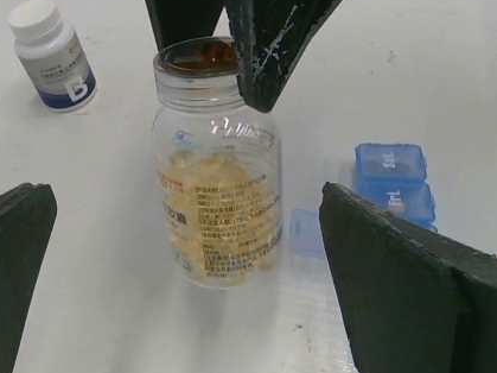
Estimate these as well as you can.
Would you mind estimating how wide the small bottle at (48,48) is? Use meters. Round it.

0.05 meters.

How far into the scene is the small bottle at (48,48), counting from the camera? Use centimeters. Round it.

36 centimeters.

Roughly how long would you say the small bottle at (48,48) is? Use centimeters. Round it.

9 centimeters.

